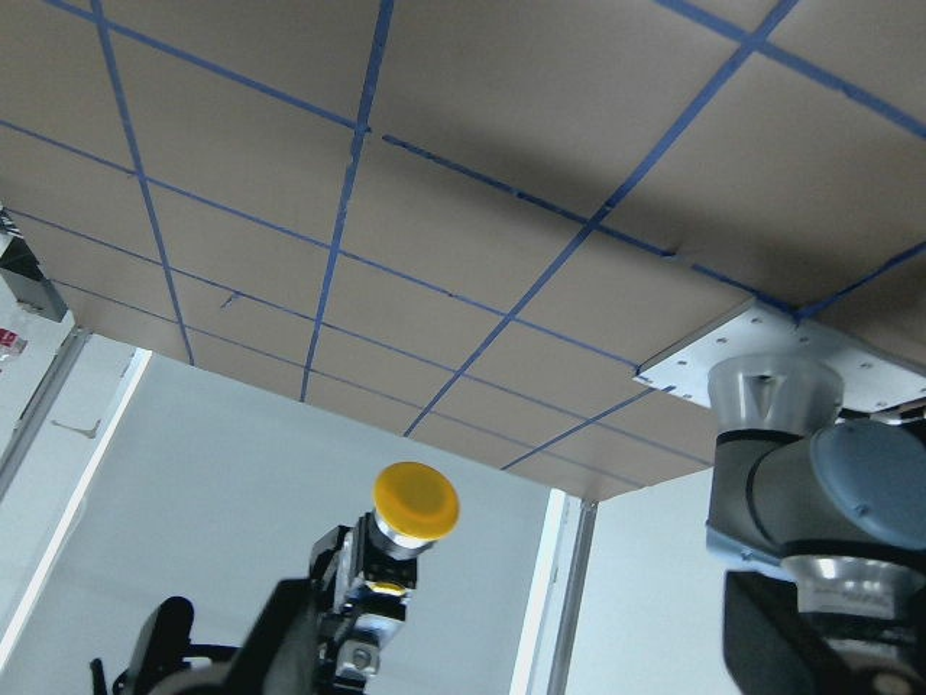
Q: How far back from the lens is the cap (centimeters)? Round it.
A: 33 centimetres.
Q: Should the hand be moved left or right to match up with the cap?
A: Going by the photo, left.
